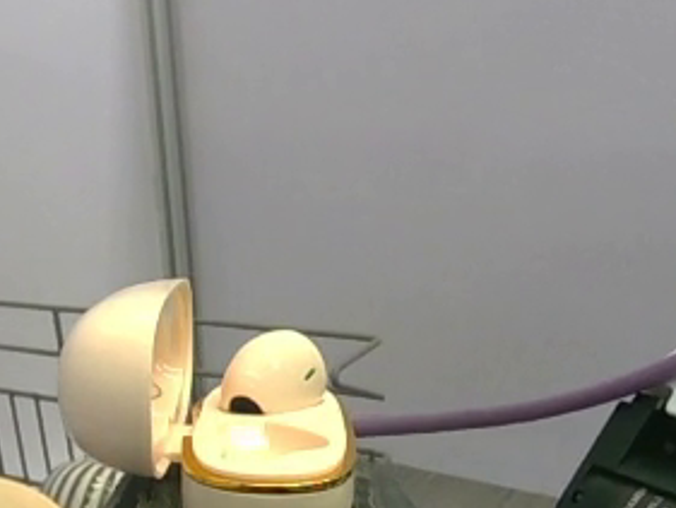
In this picture, how far from the camera is point (172,273)? No need to be exact.
The estimated depth of point (172,273) from the camera is 1.09 m.
Hey, which is nearer the camera, point (241,169) or point (321,461)?
Measured from the camera, the closer of point (241,169) and point (321,461) is point (321,461).
Depth of point (222,99) from the viewer? No need to be exact.
From the lens, point (222,99) is about 1.04 m away.
Tell me how far into the scene point (176,83) sits, measured from the camera. No need to be exact.
The estimated depth of point (176,83) from the camera is 1.06 m.
